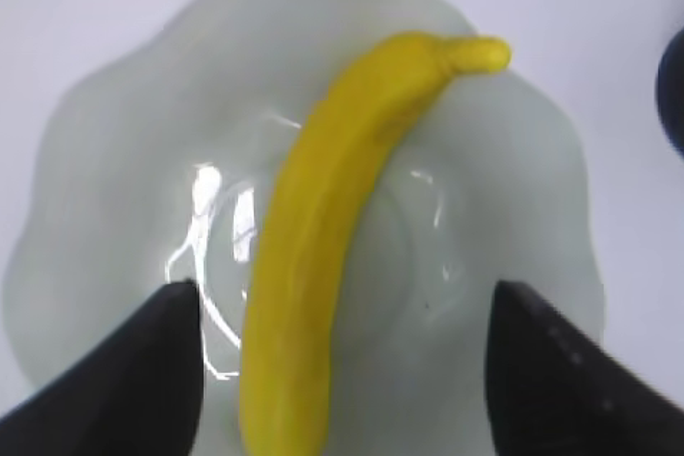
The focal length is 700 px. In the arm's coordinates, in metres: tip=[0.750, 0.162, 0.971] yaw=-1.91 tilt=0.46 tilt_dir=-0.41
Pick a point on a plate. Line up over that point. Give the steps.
Plate: pixel (112, 185)
Where the gripper would land: (320, 257)
Gap right in the picture ≈ -0.083 m
Gap up in the picture ≈ 0.028 m
Picture right, in the arm's axes = (cos(yaw), sin(yaw)) = (cos(-1.91), sin(-1.91)) = (-0.333, -0.943)
Picture up, in the arm's axes = (-sin(yaw), cos(yaw)) = (0.943, -0.333)
Move = gap right × picture right + gap up × picture up = -0.083 × (-0.333, -0.943) + 0.028 × (0.943, -0.333) = (0.054, 0.069) m
New position = tip + move = (0.750, 0.162) + (0.054, 0.069) = (0.804, 0.231) m
Length of the move = √(0.054² + 0.069²) = 0.088 m
Lined up before the move (within 0.02 m)? 0.088 ≥ 0.02, so no
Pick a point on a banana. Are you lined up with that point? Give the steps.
Banana: pixel (321, 254)
Where the gripper would land: (320, 257)
Gap right in the picture ≈ 0.001 m
Gap up in the picture ≈ 0.001 m
Picture right, in the arm's axes = (cos(yaw), sin(yaw)) = (cos(-1.91), sin(-1.91)) = (-0.333, -0.943)
Picture up, in the arm's axes = (-sin(yaw), cos(yaw)) = (0.943, -0.333)
Move = gap right × picture right + gap up × picture up = 0.001 × (-0.333, -0.943) + 0.001 × (0.943, -0.333) = (0.001, -0.001) m
New position = tip + move = (0.750, 0.162) + (0.001, -0.001) = (0.751, 0.161) m
Length of the move = √(0.001² + (-0.001)²) = 0.001 m
Lined up (within 0.02 m)? 0.001 < 0.02, so yes
